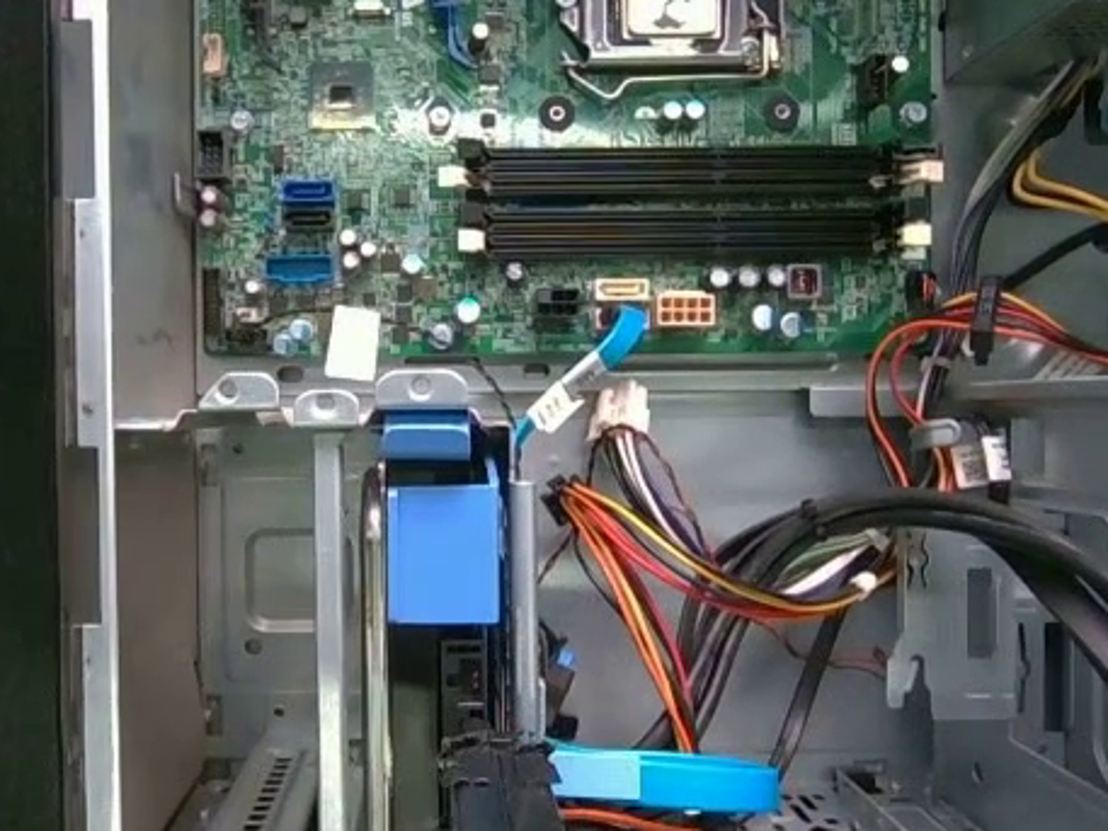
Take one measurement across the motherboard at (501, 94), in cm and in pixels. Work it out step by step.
True size ≈ 24.8 cm
Edge pixels: (202, 94), (932, 94)
Size in the image = 932 - 202 = 730 px
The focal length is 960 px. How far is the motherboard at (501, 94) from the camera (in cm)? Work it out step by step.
Depth = focal length * true size / size in the image = 960 * 24.8 / 730 = 32.6 cm
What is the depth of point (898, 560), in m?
0.28
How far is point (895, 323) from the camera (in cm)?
32.4
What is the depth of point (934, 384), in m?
0.31
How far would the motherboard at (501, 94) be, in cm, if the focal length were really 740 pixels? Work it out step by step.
Depth = focal length * true size / size in the image = 740 * 24.8 / 730 = 25.1 cm
